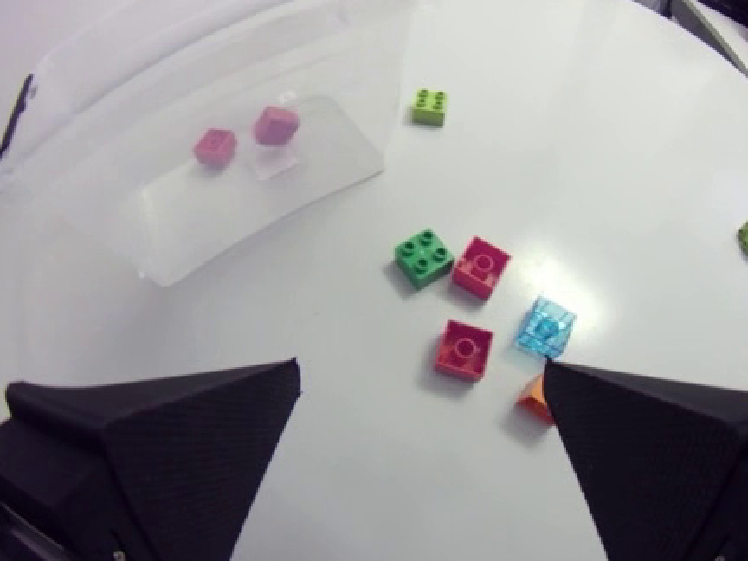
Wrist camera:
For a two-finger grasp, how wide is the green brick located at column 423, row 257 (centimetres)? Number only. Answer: 3
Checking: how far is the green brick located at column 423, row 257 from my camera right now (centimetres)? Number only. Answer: 27
